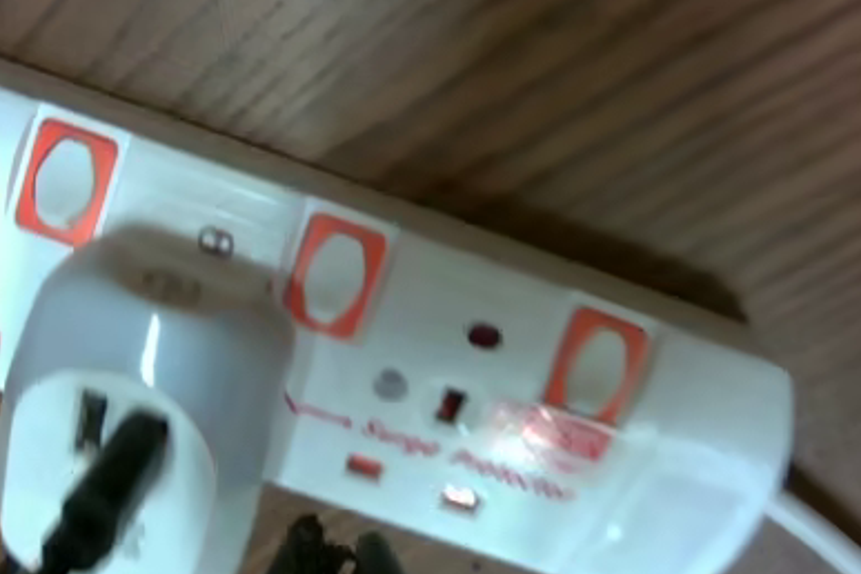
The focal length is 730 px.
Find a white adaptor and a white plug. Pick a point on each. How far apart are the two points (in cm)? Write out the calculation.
White adaptor: at (394, 368), depth ≈ 14.2 cm
White plug: at (152, 339), depth ≈ 11.0 cm
Offset across the image ≈ 4.0 cm
Depth offset = 14.2 − 11.0 = 3.2 cm
Distance = √(offset across the image² + depth offset²) = √(4.0² + 3.2²) = 5.1 cm
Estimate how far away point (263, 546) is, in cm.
20.4
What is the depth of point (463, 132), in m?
0.145
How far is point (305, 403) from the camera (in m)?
0.148
